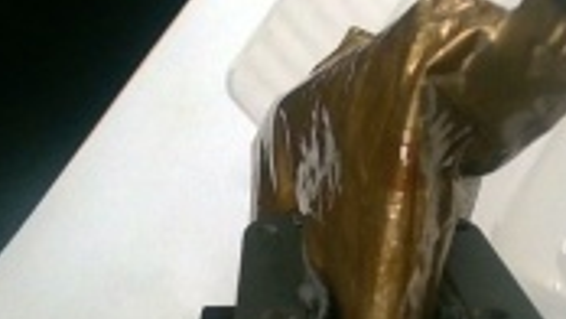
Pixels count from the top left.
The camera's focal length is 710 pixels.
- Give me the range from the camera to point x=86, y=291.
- approximately 45.5 cm
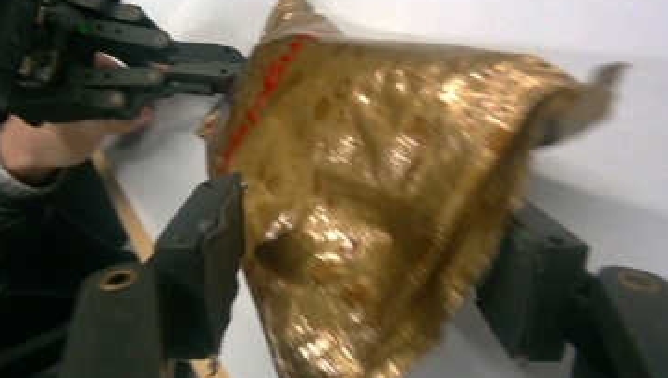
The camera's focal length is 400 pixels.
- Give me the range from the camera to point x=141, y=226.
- approximately 25.1 cm
